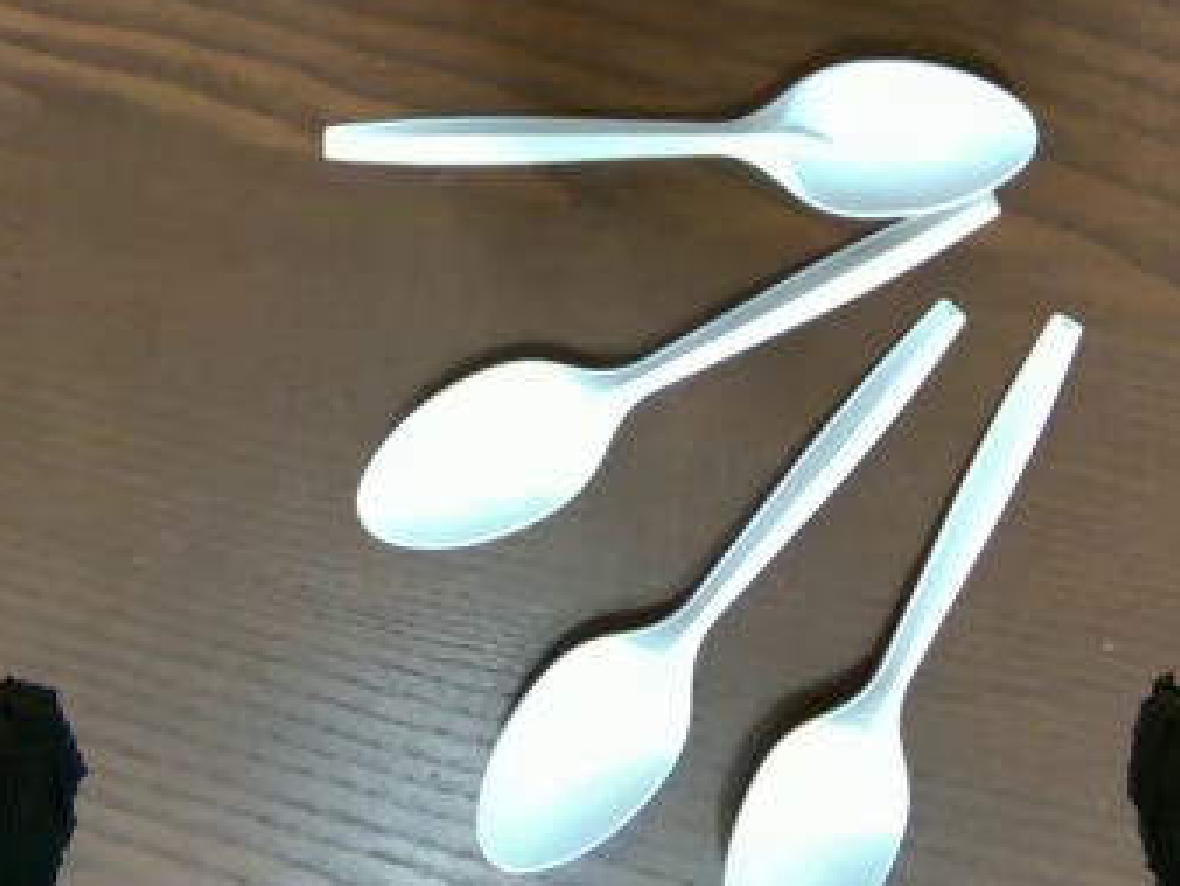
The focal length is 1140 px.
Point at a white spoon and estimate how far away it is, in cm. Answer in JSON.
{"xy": [898, 134], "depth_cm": 27.0}
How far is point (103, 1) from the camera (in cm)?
28.2
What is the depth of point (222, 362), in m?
0.28
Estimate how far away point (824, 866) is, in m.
0.26
